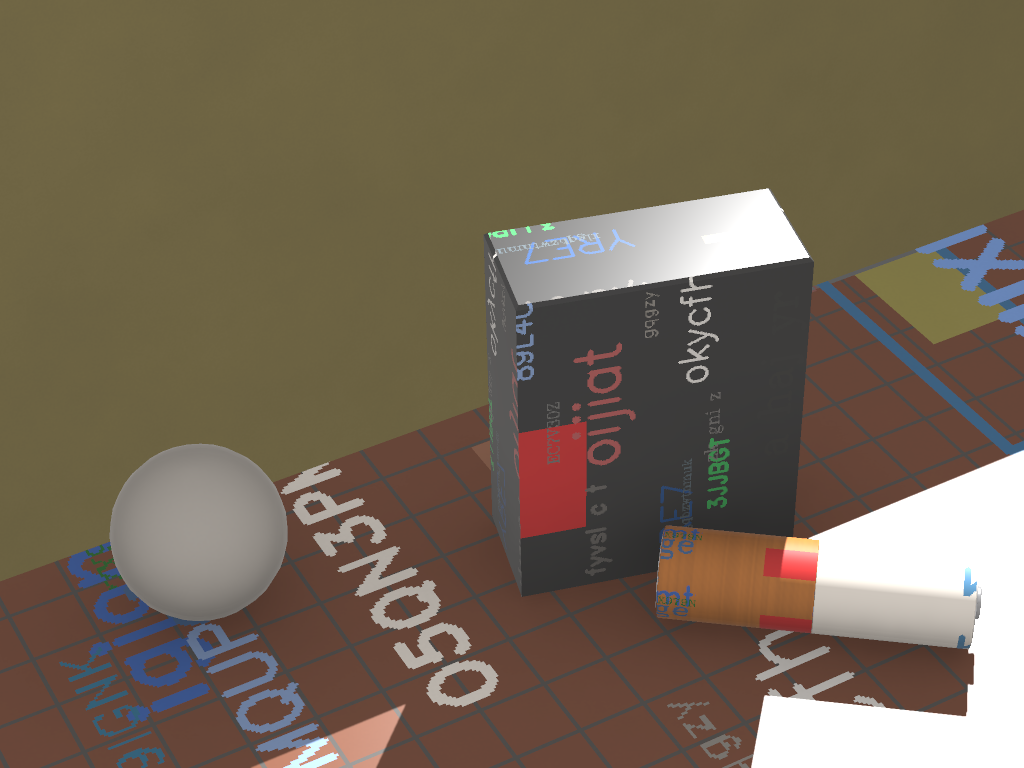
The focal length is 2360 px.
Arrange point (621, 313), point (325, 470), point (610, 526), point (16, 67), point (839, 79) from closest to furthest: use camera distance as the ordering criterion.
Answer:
point (621, 313)
point (610, 526)
point (325, 470)
point (16, 67)
point (839, 79)

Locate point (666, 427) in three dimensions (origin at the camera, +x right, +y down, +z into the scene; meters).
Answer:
(0.034, 0.010, 0.521)

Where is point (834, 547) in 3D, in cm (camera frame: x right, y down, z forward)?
(7.2, 3.6, 52.4)

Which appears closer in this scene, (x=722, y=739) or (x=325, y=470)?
(x=722, y=739)

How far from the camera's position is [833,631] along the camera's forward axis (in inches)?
20.61

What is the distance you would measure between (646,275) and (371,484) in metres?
0.110

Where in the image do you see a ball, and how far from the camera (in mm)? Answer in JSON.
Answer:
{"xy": [198, 532], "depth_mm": 513}

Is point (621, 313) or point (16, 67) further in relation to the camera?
point (16, 67)

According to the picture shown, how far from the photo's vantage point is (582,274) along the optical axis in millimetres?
499

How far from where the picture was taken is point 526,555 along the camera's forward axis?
1.754 ft

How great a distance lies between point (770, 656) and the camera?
0.527 meters

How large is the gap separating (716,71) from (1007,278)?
20.8 cm

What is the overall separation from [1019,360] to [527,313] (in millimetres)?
173

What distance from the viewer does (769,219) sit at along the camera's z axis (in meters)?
0.514

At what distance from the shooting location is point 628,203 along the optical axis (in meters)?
0.831

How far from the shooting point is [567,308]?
1.620 ft

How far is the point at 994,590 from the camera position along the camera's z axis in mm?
542
